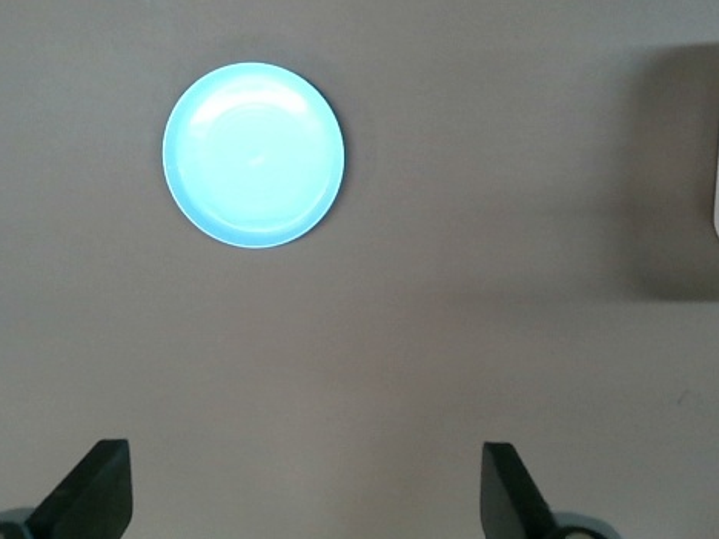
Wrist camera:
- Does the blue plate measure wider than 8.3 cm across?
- Yes.
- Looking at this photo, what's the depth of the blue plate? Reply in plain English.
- From the lens, the blue plate is about 61.1 cm away.
